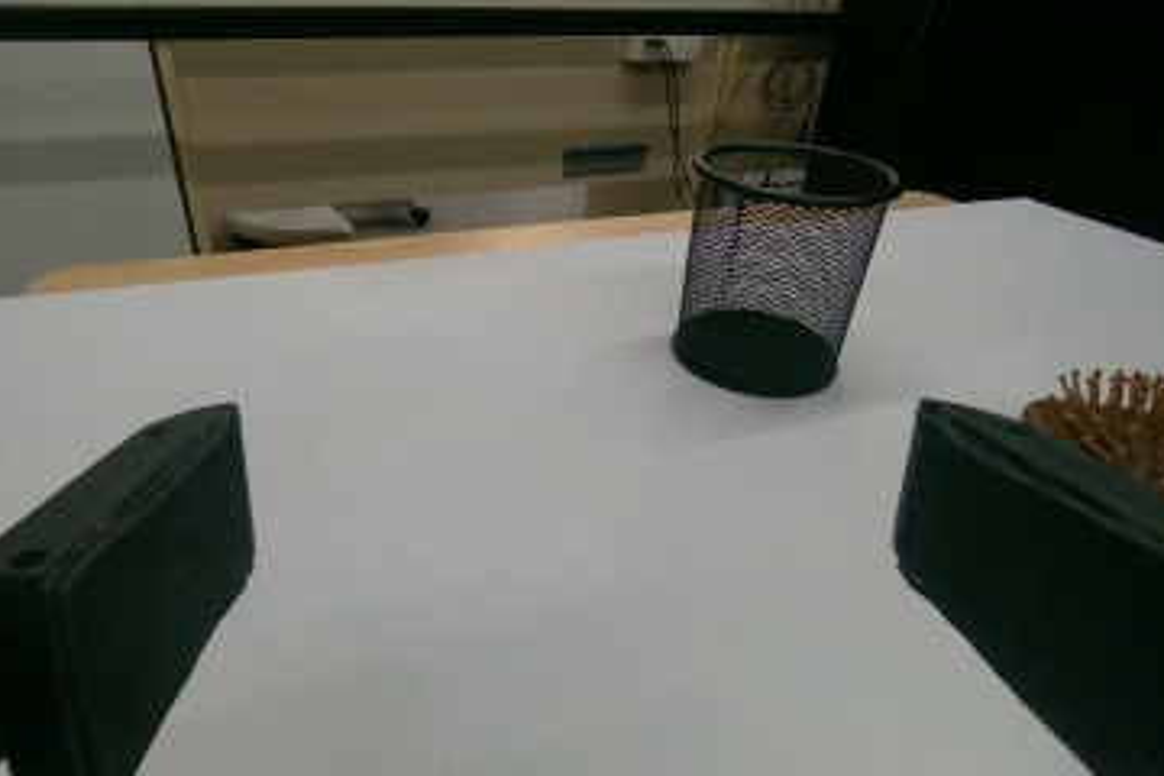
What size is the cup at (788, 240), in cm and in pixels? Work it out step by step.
Real span ~ 12.8 cm
Edge pixels: (769, 396), (801, 146)
Apparent span = sqrt((801 - 769)**2 + (396 - 146)**2) = 252 px
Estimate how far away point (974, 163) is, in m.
1.44
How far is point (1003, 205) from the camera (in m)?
0.61
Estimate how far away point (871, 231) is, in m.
0.30
